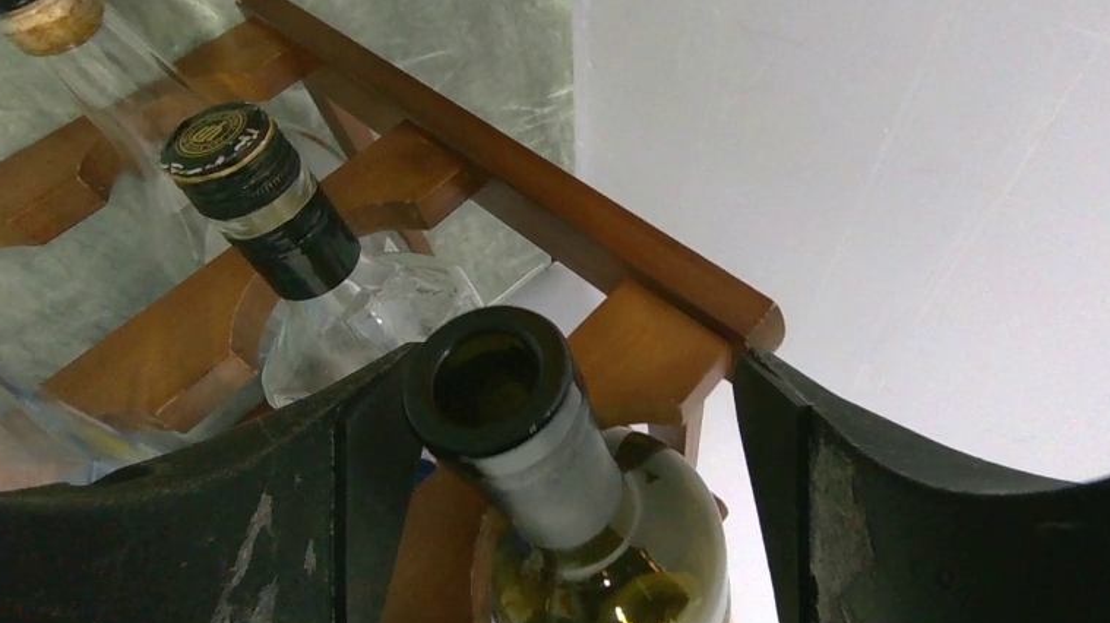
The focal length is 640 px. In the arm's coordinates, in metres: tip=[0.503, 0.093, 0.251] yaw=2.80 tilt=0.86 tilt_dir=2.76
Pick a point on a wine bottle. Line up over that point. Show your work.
Wine bottle: at (497, 386)
Spot straight below the gripper: (131, 11)
Offset right in the image ≈ -0.026 m (measured in the arm's xy plane; from this camera angle, the point appears right of the landing spot)
Offset up in the image ≈ 0.028 m (measured in the arm's xy plane; from this camera angle, the point appears below the landing spot)
Image right, in the arm's axes = (cos(yaw), sin(yaw)) = (cos(2.80), sin(2.80)) = (-0.942, 0.335)
Image up, in the arm's axes = (-sin(yaw), cos(yaw)) = (-0.335, -0.942)
Move = offset right × image right + offset up × image up = -0.026 × (-0.942, 0.335) + 0.028 × (-0.335, -0.942) = (0.015, -0.035) m
Goal = tip + move = (0.503, 0.093) + (0.015, -0.035) = (0.518, 0.058) m
Distance to move = √(0.015² + (-0.035)²) = 0.038 m
Lined up to begin with (within 0.02 m)? 0.038 ≥ 0.02, so no
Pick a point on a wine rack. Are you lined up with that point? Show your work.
Wine rack: at (562, 208)
Spot straight below the gripper: (131, 11)
Offset right in the image ≈ 0.040 m
Offset up in the image ≈ -0.012 m
Image right, in the arm's axes = (cos(yaw), sin(yaw)) = (cos(2.80), sin(2.80)) = (-0.942, 0.335)
Image up, in the arm's axes = (-sin(yaw), cos(yaw)) = (-0.335, -0.942)
Move = offset right × image right + offset up × image up = 0.040 × (-0.942, 0.335) + (-0.012) × (-0.335, -0.942) = (-0.034, 0.025) m
Goal = tip + move = (0.503, 0.093) + (-0.034, 0.025) = (0.469, 0.118) m
Distance to move = √((-0.034)² + 0.025²) = 0.042 m
Lined up (within 0.02 m)? 0.042 ≥ 0.02, so no
